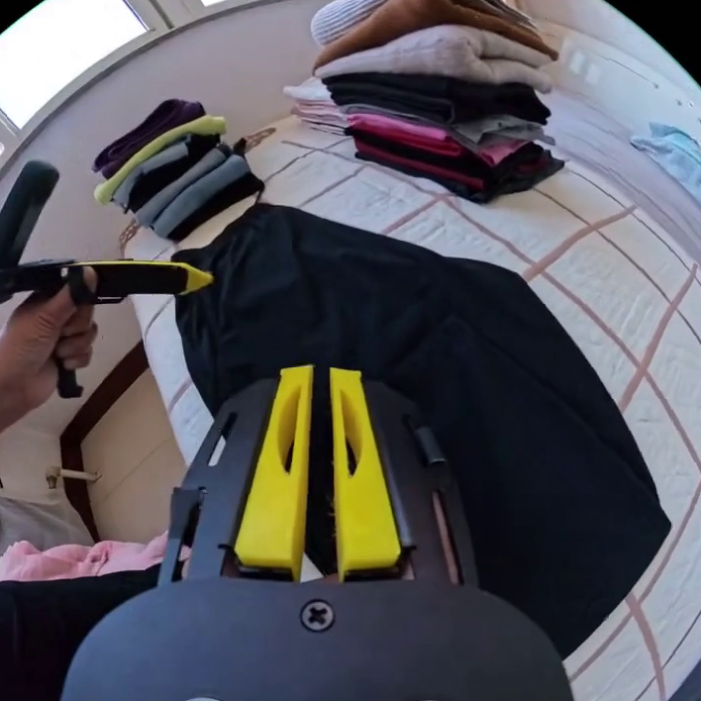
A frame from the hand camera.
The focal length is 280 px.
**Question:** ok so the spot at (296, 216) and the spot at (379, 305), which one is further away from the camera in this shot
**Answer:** spot at (296, 216)

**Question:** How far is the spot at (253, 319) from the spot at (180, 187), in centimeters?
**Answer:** 42.4

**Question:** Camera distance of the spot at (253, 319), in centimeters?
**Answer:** 35.0

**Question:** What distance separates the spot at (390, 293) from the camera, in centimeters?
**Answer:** 33.9

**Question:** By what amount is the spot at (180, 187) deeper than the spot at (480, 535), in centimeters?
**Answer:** 29.0

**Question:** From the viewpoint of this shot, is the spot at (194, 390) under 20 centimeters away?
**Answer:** no

